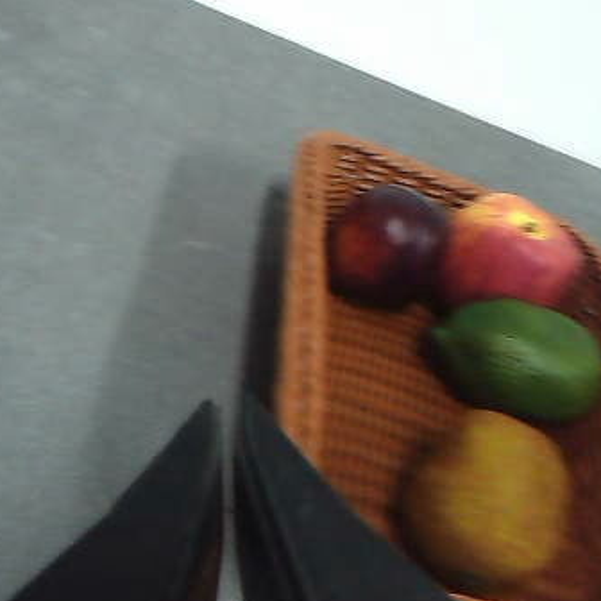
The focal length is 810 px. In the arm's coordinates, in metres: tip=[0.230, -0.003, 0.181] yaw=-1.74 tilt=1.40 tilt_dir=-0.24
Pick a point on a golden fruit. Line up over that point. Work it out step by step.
Golden fruit: pixel (489, 496)
Going straight down, the gripper lands: below the picture
Error right in the picture ≈ 0.137 m
Error up in the picture ≈ 0.112 m
Picture right, in the arm's axes = (cos(yaw), sin(yaw)) = (cos(-1.74), sin(-1.74)) = (-0.168, -0.986)
Picture up, in the arm's axes = (-sin(yaw), cos(yaw)) = (0.986, -0.168)
Move = error right × picture right + error up × picture up = 0.137 × (-0.168, -0.986) + 0.112 × (0.986, -0.168) = (0.087, -0.154) m
Target = tip + move = (0.230, -0.003) + (0.087, -0.154) = (0.317, -0.157) m
Distance to move = √(0.087² + (-0.154)²) = 0.177 m
Lined up already (within 0.02 m)? 0.177 ≥ 0.02, so no
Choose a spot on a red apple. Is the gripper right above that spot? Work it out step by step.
Red apple: pixel (510, 253)
Going straight down, the gripper lands: below the picture
Error right in the picture ≈ 0.178 m
Error up in the picture ≈ 0.254 m
Picture right, in the arm's axes = (cos(yaw), sin(yaw)) = (cos(-1.74), sin(-1.74)) = (-0.168, -0.986)
Picture up, in the arm's axes = (-sin(yaw), cos(yaw)) = (0.986, -0.168)
Move = error right × picture right + error up × picture up = 0.178 × (-0.168, -0.986) + 0.254 × (0.986, -0.168) = (0.221, -0.218) m
Target = tip + move = (0.230, -0.003) + (0.221, -0.218) = (0.451, -0.221) m
Distance to move = √(0.221² + (-0.218)²) = 0.310 m
Lined up (within 0.02 m)? 0.310 ≥ 0.02, so no
